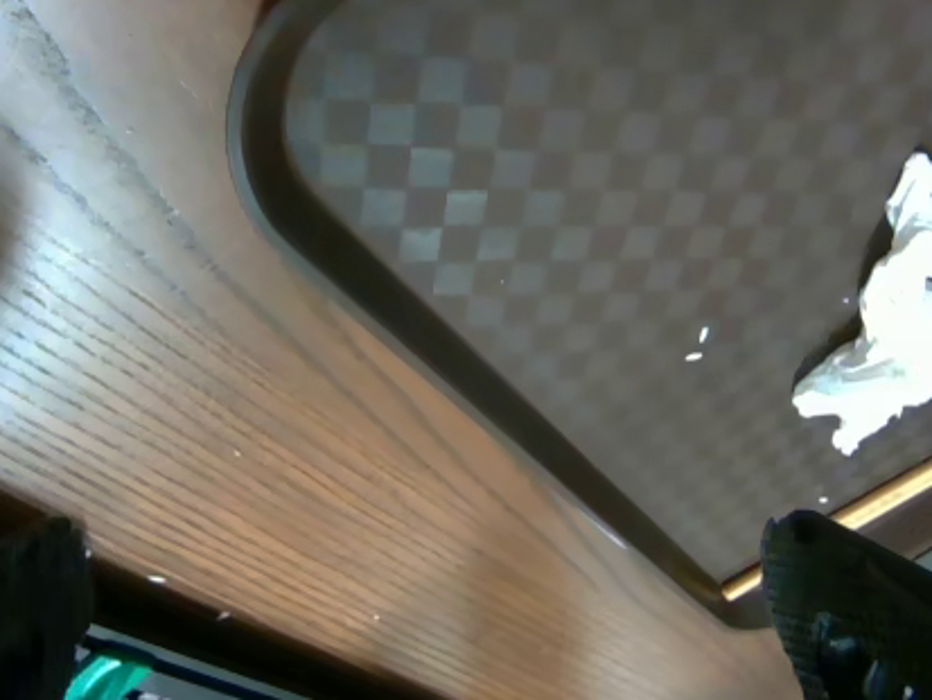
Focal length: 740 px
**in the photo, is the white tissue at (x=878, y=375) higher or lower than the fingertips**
higher

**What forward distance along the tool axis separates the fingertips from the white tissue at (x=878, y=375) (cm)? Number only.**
17.5

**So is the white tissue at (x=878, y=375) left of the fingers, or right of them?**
right

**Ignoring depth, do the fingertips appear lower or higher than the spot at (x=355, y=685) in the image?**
higher

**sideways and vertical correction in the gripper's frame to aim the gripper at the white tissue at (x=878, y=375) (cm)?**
18.2 right / 8.3 down

